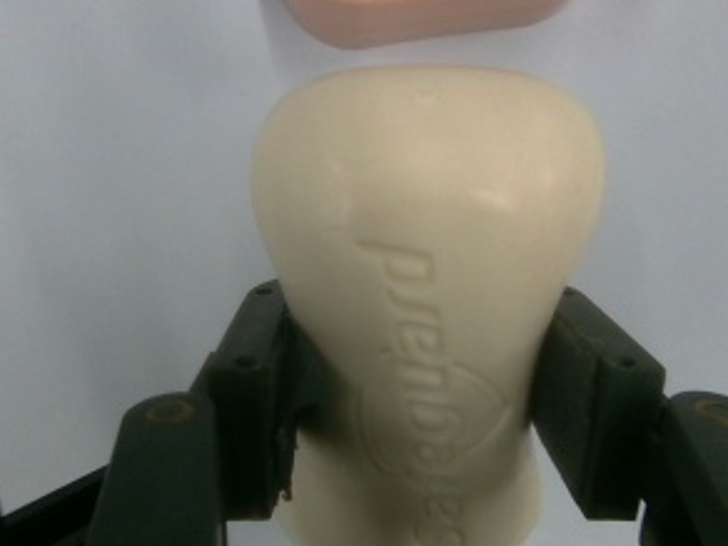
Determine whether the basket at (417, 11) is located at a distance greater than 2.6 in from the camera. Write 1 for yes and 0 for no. 1
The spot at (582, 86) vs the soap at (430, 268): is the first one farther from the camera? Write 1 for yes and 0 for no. 1
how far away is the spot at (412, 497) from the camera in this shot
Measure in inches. 3.4 in, roughly.
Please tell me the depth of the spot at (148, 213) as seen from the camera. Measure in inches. 6.3 in or so.
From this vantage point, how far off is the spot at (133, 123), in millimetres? Looks like 155 mm.
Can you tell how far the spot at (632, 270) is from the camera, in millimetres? Around 175 mm.
